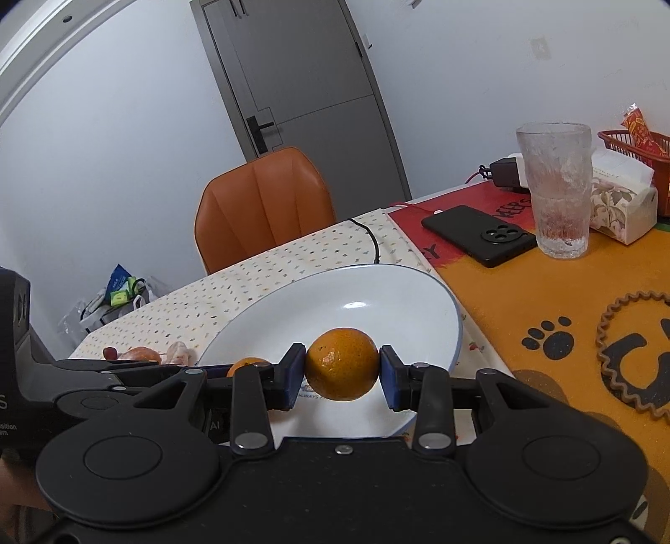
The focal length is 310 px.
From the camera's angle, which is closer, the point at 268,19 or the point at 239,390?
the point at 239,390

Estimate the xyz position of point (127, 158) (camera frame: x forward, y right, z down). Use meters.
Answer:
(1.548, -1.389, -0.754)

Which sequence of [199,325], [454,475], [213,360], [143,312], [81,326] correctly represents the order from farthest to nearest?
1. [81,326]
2. [143,312]
3. [199,325]
4. [213,360]
5. [454,475]

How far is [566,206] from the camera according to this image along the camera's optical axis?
0.228 metres

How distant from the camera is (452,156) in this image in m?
1.176

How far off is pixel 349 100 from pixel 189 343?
174.7cm

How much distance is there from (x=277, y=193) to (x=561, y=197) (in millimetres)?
884

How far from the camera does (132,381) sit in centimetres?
15.6

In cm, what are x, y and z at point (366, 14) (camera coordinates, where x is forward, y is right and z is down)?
(122.6, 11.8, -138.7)

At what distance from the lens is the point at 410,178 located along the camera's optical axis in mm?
1816

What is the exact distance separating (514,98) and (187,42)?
1827mm

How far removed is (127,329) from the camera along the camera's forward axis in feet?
1.561

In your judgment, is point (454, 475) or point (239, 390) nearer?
point (454, 475)

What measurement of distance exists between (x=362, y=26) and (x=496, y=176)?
1.569 m

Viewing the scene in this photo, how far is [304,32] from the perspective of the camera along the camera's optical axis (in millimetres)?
1432

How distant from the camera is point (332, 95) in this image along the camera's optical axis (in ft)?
5.369

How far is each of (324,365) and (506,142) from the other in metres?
0.938

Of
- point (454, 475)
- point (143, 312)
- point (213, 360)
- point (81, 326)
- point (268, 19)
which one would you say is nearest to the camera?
point (454, 475)

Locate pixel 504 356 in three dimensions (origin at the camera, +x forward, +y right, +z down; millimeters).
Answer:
(195, 113, 57)

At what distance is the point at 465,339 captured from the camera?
21.5cm

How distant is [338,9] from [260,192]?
1421 mm

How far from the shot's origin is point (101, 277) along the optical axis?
1.808m

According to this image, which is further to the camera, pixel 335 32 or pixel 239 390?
pixel 335 32
